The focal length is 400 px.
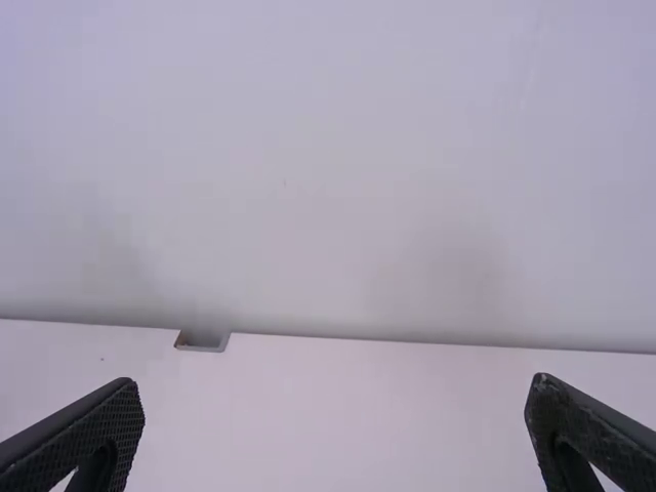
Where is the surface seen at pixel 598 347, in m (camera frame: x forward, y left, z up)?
(0.491, -0.331, -0.120)

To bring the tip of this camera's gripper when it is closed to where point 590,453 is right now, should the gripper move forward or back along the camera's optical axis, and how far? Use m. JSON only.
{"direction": "back", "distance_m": 0.023}

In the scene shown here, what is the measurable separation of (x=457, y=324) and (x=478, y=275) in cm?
7.7

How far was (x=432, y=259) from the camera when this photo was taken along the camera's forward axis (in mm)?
443

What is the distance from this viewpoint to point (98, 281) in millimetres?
513

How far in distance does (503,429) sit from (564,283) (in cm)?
17.3

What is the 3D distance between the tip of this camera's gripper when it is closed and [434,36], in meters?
0.319

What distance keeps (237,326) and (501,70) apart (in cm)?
41.5

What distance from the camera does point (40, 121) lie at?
1.302ft

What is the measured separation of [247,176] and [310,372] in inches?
9.02

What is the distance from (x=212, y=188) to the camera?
1.379 ft

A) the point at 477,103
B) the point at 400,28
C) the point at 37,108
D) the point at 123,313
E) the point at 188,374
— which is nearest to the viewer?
the point at 400,28

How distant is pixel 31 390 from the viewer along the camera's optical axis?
44.5 centimetres

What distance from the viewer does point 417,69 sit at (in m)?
0.337

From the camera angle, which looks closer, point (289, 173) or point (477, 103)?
point (477, 103)

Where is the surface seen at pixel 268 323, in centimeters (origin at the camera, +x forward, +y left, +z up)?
(52.3, 8.0, -9.4)

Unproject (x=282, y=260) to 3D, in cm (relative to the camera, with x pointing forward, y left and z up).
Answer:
(46.4, 5.4, -1.2)

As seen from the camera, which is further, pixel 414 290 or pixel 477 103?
pixel 414 290

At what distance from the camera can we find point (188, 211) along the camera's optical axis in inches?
17.32

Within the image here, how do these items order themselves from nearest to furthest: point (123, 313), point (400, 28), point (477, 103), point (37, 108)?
point (400, 28) → point (477, 103) → point (37, 108) → point (123, 313)

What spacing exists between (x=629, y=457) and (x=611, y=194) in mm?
398

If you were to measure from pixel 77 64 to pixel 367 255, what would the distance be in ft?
1.098

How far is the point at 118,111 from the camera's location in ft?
1.257

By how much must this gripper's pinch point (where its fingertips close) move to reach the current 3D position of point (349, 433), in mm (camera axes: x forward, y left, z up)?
(307, -19, -148)

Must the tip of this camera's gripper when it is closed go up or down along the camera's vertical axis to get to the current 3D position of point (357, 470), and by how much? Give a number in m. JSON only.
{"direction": "down", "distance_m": 0.171}

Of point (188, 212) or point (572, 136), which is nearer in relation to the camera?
point (572, 136)

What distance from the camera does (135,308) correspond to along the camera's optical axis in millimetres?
532
